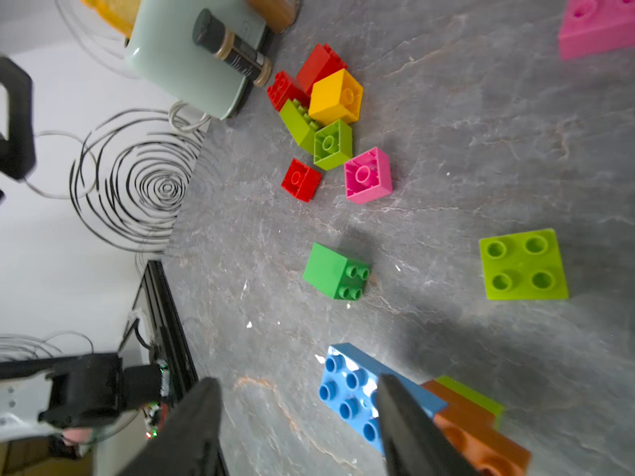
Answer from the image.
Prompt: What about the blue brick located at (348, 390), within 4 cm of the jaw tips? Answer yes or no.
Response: no

